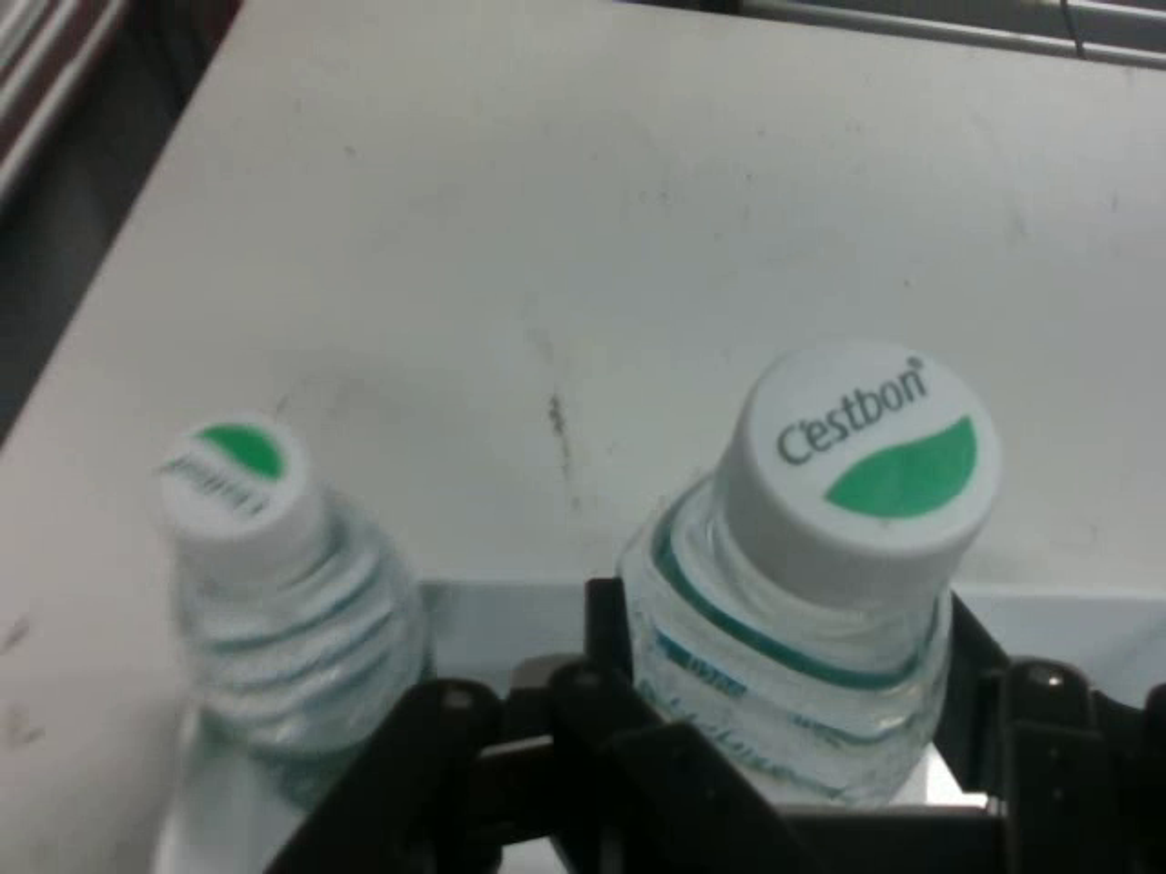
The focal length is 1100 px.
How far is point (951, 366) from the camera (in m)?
0.475
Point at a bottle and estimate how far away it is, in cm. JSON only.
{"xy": [297, 601], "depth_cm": 24.0}
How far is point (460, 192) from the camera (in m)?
0.527
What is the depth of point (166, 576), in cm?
42.1
